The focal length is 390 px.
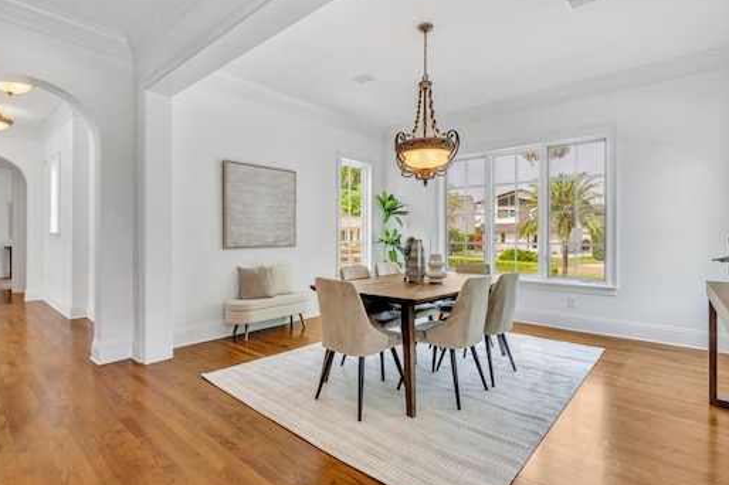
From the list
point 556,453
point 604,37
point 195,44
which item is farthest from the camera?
point 604,37

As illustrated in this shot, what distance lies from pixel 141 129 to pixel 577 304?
4.92 m

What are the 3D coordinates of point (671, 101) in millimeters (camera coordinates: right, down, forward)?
(3157, -1452, 3969)

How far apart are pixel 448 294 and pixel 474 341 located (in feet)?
1.18

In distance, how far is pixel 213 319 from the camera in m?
4.27

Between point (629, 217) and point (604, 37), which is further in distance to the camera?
point (629, 217)

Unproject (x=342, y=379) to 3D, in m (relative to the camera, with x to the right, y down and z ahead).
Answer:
(-0.17, 1.09, 3.13)

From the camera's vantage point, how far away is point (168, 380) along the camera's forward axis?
3087 mm

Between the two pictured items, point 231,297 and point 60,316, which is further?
point 60,316

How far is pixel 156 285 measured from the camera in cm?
357

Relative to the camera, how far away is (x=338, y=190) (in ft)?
18.6

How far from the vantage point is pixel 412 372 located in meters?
2.50

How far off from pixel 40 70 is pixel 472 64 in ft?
12.3

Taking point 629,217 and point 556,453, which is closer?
point 556,453

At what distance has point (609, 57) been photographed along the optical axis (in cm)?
378

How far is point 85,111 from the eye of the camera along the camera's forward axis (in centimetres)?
333

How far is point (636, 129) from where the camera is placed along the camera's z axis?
13.7 feet

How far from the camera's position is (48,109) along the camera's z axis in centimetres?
540

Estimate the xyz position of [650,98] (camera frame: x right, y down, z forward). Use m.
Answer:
(3.02, -1.52, 4.08)

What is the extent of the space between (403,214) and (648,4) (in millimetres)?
3841

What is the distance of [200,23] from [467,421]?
3.21m

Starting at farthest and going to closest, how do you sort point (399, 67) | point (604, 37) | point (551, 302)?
point (551, 302) > point (399, 67) > point (604, 37)

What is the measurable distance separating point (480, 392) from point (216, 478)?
182 cm
